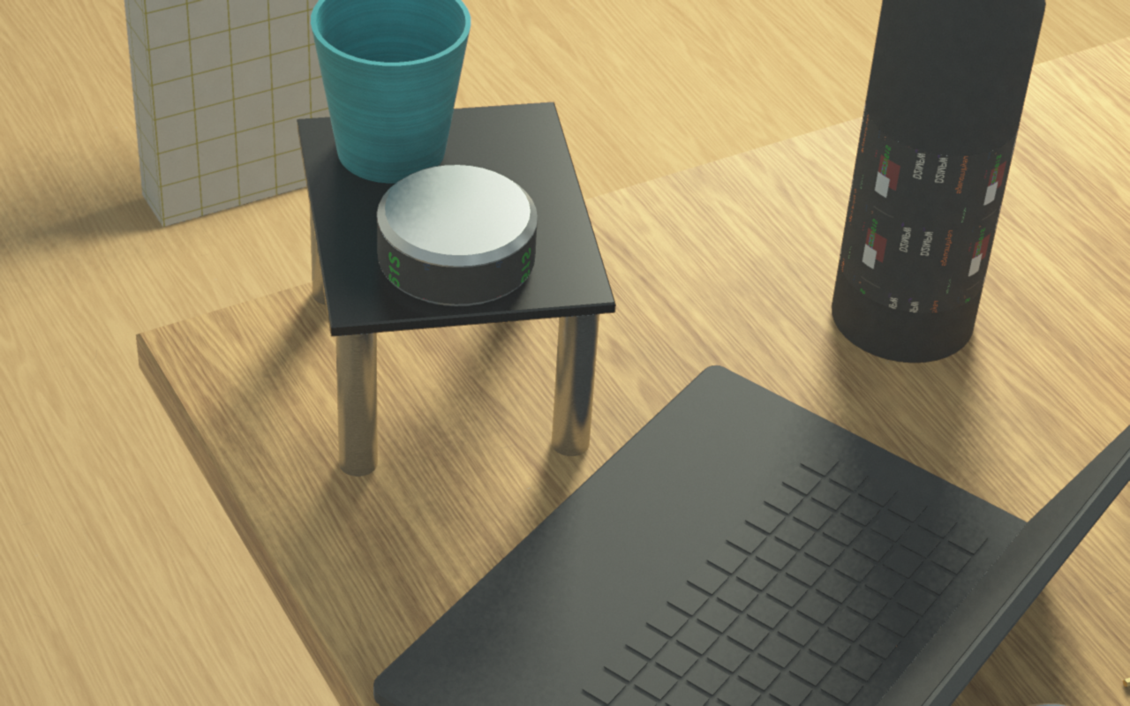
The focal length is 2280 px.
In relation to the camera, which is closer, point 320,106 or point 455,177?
point 455,177

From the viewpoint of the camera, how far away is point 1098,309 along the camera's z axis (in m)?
1.416

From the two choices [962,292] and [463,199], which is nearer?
[463,199]

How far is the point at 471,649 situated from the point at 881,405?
31.4cm

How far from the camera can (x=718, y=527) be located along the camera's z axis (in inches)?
48.96

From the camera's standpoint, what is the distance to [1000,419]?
1.337 m

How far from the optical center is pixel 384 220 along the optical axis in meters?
1.203

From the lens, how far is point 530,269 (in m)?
1.219

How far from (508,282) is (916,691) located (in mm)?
328

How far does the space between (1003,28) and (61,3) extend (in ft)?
6.599

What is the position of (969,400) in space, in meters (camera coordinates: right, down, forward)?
(0.239, 0.028, 1.348)

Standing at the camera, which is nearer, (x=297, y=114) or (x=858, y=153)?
(x=858, y=153)

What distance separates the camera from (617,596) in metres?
1.202

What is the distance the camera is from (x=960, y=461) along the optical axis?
1.309 meters

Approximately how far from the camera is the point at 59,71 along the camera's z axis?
288.2 cm

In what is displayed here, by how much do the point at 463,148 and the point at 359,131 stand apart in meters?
0.077

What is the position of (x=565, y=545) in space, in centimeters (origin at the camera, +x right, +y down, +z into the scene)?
(0.0, 10.4, 122.8)

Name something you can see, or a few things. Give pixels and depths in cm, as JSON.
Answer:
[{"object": "laptop", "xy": [750, 573], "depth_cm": 121.8}]
